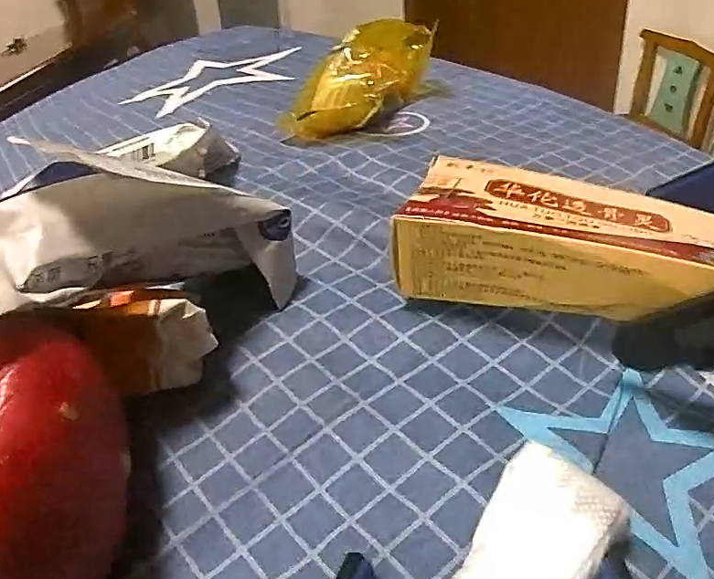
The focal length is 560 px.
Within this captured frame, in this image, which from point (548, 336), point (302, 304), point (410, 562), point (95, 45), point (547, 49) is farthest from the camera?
point (547, 49)

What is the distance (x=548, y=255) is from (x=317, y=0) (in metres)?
2.446

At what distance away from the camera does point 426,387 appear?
159 mm

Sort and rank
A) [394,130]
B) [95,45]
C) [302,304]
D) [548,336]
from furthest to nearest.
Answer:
[95,45] > [394,130] > [302,304] > [548,336]

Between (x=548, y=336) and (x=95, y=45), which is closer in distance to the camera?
(x=548, y=336)

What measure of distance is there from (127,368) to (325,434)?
0.196ft

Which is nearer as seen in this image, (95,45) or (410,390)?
(410,390)

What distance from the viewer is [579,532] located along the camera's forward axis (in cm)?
10.1

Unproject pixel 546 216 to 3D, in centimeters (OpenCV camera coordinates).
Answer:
(5.5, -2.3, 16.0)

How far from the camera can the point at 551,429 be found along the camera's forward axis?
0.141 meters

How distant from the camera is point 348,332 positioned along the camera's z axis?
0.181 meters

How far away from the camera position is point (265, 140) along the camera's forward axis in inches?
12.38

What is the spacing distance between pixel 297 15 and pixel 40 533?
2.496 m

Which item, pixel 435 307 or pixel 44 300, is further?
pixel 435 307

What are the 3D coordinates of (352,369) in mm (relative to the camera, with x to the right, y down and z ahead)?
(-1, 24, 168)

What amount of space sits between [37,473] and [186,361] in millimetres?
62

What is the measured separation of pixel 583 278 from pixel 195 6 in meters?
2.325

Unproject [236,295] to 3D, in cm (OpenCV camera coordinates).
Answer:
(-4.4, 0.1, 20.4)

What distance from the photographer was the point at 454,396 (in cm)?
15.5

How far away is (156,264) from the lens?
0.164m

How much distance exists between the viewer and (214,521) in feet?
0.443

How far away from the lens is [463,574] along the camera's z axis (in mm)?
101

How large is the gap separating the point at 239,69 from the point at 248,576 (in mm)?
420
